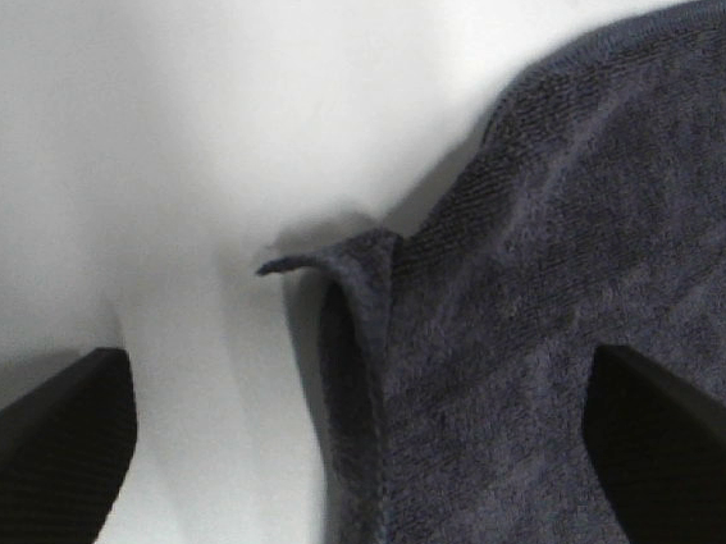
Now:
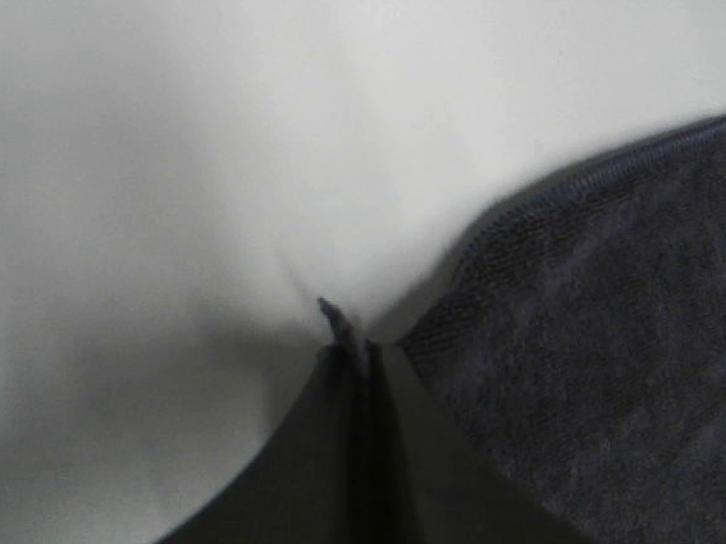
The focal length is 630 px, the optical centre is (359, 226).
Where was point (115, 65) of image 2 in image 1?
out of view
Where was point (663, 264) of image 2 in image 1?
[677, 131]
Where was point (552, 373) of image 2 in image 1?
[566, 223]
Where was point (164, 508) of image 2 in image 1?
[212, 310]
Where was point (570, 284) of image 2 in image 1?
[591, 141]
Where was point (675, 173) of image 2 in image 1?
[698, 42]
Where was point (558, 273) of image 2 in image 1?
[581, 128]
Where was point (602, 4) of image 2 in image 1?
out of view
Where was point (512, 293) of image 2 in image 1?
[538, 143]
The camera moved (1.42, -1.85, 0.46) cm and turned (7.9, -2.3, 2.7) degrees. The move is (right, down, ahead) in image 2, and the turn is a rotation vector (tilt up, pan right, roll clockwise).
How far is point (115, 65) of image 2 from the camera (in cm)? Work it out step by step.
In image 1: out of view, so can't triangulate
Depth by eye ≈ 12.9 cm
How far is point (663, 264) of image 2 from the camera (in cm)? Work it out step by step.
In image 1: (677, 131)
Lens distortion: small
Without the rotation = (677, 131) rotated by (-7.9, 2.3, -2.7) degrees = (702, 202)
Parallax in y = 202 − 264 = -62 px
Pixels from centre = 202 − 226 = -24 px
Depth = (focal length × move down − pixels from centre × move ahead) / parallax = (630 × (-1.85) − (-24) × 0.46) / (-62) = (-1165.5 − (-11.04)) / (-62) = -1154.46 / (-62) = 18.6 cm
